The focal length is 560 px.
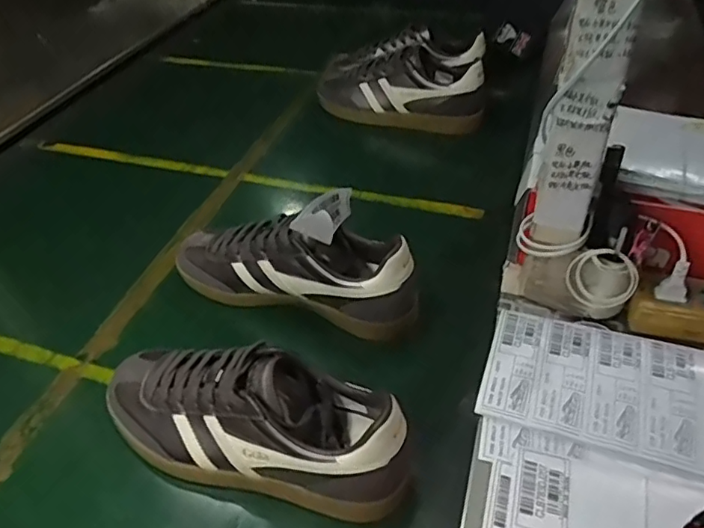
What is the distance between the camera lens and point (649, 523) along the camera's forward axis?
1.318 feet

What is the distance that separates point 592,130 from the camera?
421 mm

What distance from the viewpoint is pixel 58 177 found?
77.2cm

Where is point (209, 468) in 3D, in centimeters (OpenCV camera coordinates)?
(-11.1, 16.0, 43.9)

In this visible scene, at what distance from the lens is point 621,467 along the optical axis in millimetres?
418

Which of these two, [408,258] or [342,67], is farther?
[342,67]

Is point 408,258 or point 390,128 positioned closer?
point 408,258

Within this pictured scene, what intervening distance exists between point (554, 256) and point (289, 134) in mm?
506

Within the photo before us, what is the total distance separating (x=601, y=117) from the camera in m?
0.412

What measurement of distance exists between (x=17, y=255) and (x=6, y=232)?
0.035 metres

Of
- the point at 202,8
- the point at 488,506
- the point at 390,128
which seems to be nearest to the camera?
the point at 488,506

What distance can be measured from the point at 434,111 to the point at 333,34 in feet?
1.980

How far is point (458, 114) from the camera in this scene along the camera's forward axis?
0.837 metres

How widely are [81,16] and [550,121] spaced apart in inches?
53.13

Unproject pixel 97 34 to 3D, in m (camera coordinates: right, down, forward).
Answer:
(-0.611, -0.551, 1.349)

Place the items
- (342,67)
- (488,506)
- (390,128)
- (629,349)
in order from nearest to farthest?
(488,506) → (629,349) → (390,128) → (342,67)

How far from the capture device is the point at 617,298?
496mm

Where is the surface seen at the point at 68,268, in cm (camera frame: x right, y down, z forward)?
(-39.7, 0.6, 78.7)

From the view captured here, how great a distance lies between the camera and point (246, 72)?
3.174ft

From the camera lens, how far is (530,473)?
0.402 m

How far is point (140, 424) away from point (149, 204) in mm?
411

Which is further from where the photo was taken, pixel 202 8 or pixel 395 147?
pixel 202 8

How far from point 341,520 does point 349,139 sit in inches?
24.31
